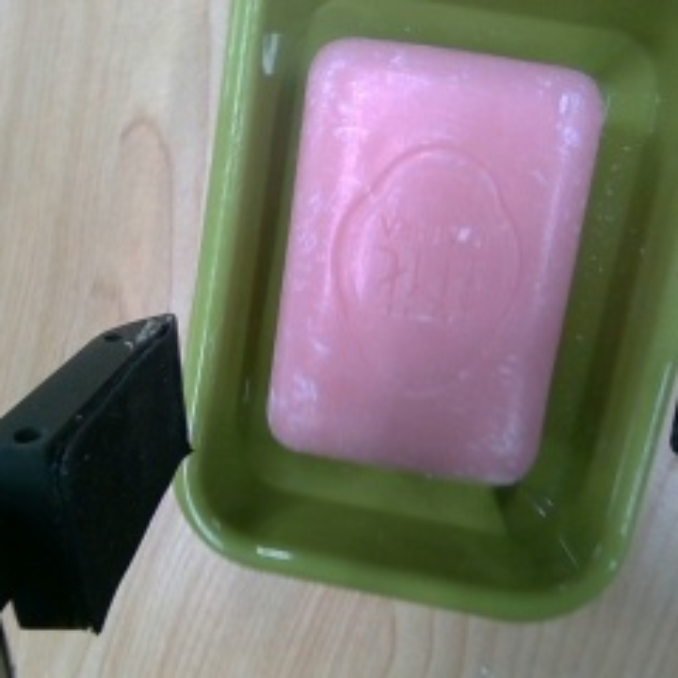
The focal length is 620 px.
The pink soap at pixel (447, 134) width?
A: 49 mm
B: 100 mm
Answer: A
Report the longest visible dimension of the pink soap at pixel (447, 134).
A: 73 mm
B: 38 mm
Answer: A
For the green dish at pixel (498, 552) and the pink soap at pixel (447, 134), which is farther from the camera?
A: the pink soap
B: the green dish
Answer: B
